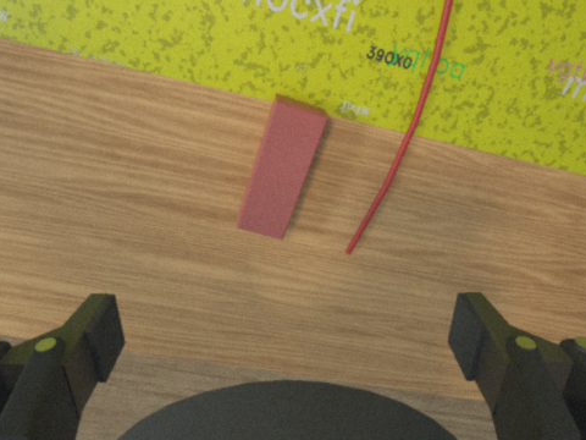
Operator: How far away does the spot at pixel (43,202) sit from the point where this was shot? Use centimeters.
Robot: Approx. 30.0 centimeters.
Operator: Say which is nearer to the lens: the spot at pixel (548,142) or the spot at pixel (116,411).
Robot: The spot at pixel (548,142).
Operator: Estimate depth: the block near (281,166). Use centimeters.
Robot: Approx. 27.2 centimeters.
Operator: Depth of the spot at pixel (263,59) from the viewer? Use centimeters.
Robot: Approx. 26.5 centimeters.
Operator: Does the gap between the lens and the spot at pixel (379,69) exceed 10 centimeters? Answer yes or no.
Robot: Yes.
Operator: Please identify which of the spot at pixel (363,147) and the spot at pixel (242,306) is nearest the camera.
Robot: The spot at pixel (363,147).
